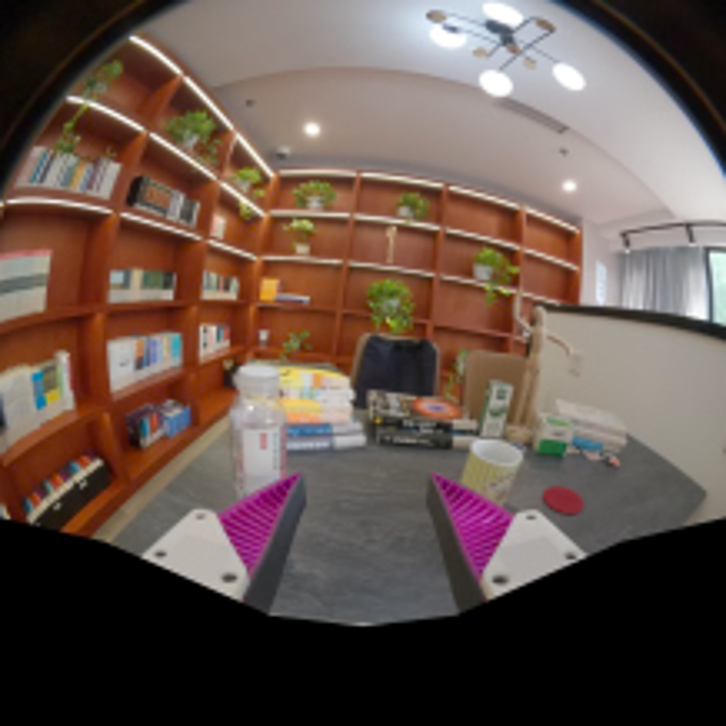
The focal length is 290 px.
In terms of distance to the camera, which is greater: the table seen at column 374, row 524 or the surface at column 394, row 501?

surface at column 394, row 501

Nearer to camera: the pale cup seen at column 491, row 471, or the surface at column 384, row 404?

pale cup seen at column 491, row 471

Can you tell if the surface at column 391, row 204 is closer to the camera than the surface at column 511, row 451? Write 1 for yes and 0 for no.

0

